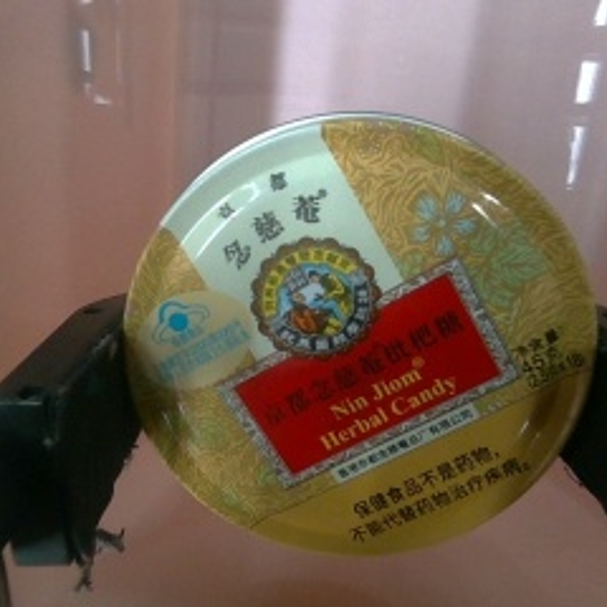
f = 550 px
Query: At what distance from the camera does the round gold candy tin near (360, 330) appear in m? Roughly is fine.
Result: Approximately 0.08 metres.
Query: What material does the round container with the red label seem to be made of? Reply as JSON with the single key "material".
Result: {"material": "metal"}
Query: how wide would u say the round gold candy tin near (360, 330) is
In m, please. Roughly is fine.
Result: Somewhere near 0.07 metres.
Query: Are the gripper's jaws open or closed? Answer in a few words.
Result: Open, with jaws spread apart
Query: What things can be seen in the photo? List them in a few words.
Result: A round herbal candy tin, black gripper jaws
